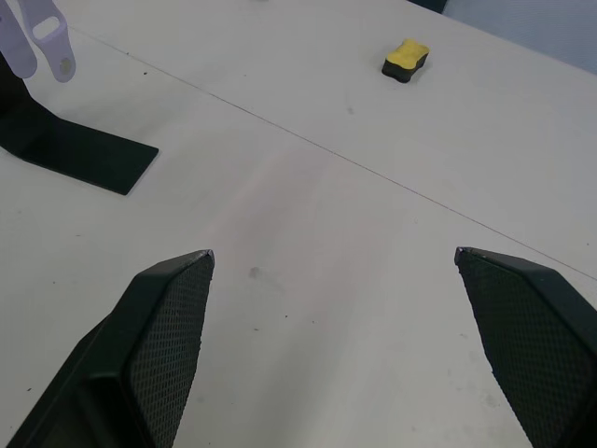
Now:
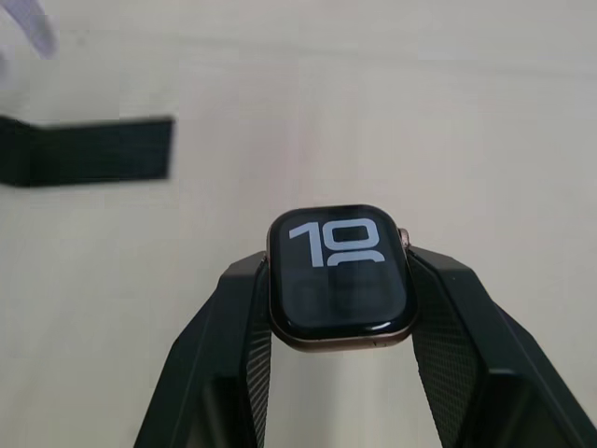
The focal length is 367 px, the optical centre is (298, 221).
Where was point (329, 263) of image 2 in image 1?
moved
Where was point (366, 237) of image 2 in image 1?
moved
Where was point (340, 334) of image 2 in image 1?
moved
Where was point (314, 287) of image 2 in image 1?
moved
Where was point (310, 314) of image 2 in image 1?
moved
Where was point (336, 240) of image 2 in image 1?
moved
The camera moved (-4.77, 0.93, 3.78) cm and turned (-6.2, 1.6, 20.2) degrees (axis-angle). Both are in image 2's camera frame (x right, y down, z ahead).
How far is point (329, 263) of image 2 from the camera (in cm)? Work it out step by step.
In image 1: it moved, so can't triangulate
Depth by eye ≈ 9.0 cm
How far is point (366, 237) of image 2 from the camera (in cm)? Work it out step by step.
In image 1: it moved, so can't triangulate
Depth by eye ≈ 9.4 cm
